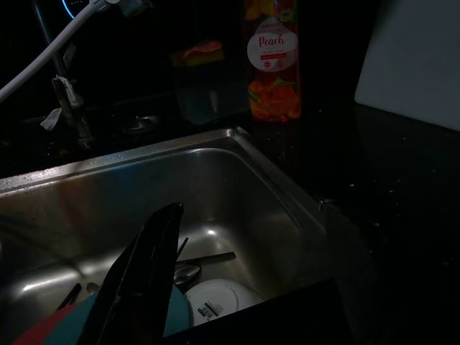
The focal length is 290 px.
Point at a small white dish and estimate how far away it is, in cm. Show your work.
Location: (212, 297)
Opposite edges: (191, 306), (246, 288)
Size in pixels = √((246 - 191)² + (306 - 288)²) = 58 px
True size ≈ 8.2 cm
Depth = focal length · true size / size in pixels = 290 · 8.2 / 58 = 41.0 cm
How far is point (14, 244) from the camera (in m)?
0.507
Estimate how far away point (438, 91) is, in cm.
39.8
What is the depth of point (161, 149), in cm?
53.2
